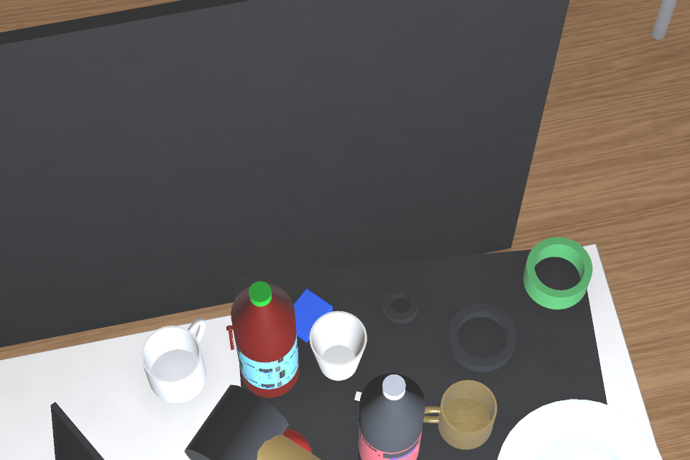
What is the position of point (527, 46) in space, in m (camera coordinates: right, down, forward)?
(0.287, -0.289, 2.489)

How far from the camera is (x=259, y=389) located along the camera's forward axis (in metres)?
2.337

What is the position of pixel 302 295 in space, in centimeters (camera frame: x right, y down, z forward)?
(-6.5, 10.0, 241.0)

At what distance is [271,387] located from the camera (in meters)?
2.319

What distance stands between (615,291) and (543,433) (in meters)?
0.915

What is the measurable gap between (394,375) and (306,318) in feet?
1.211

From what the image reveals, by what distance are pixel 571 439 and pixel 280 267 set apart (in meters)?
0.905

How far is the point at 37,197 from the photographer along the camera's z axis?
102.47 inches

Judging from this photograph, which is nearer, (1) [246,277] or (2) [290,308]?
(2) [290,308]

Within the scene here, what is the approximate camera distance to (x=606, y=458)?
232.1 cm

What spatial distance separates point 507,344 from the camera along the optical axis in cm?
237.3

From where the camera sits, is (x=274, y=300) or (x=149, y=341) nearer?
(x=274, y=300)

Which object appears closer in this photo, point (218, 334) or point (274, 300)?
point (274, 300)

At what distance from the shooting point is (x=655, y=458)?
2.309 m

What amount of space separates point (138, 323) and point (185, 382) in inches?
35.12

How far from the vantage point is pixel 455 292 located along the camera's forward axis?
7.986ft

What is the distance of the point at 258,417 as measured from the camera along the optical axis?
5.765 ft
